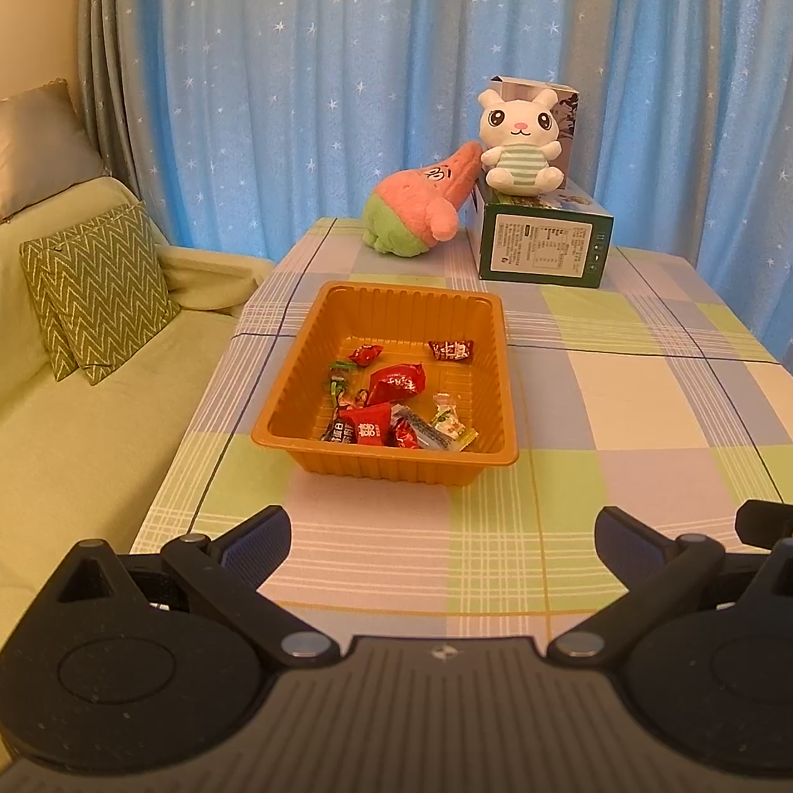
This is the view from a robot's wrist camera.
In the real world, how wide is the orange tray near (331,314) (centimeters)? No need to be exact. about 22 centimeters
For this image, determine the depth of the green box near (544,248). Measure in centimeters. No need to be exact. about 70 centimeters
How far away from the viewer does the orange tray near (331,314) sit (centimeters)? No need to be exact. about 55 centimeters
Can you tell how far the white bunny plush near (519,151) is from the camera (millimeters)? about 637 millimeters
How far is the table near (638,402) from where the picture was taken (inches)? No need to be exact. about 21 inches
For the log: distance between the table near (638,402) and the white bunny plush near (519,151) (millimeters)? about 412 millimeters
